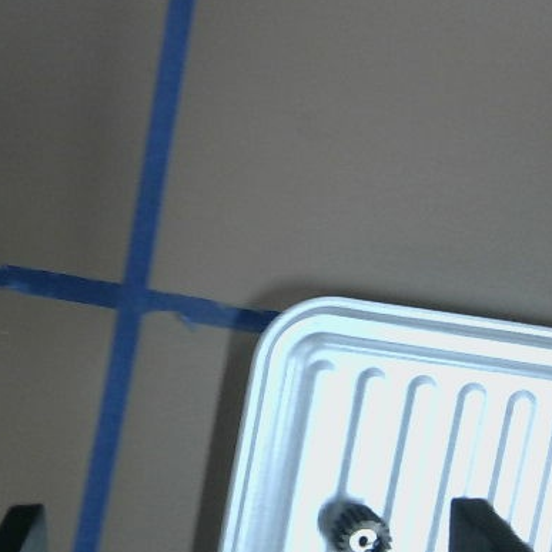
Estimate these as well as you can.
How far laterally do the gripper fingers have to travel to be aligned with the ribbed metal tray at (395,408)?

right by 66 millimetres

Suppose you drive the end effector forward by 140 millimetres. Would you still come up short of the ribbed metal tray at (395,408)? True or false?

false

